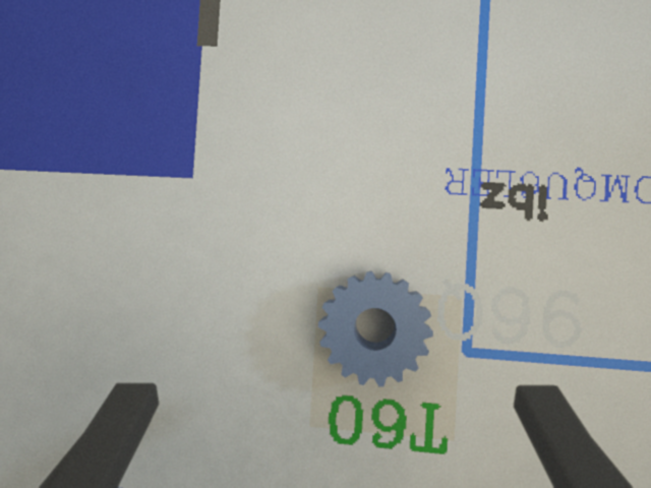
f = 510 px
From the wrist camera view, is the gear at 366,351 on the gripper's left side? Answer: Nope.
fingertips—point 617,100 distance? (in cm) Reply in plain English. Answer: From the fingertips, the distance to point 617,100 comes to 15.3 centimeters.
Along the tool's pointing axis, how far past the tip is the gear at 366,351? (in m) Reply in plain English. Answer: The forward distance from the fingertips along the tool axis to the gear at 366,351 is 0.050 meters.
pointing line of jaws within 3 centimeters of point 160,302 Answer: Nope.
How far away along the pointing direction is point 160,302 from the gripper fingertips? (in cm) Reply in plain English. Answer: To be level with point 160,302, the gripper must still advance 7.9 centimeters.
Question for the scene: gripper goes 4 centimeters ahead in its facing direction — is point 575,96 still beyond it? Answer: Yep.
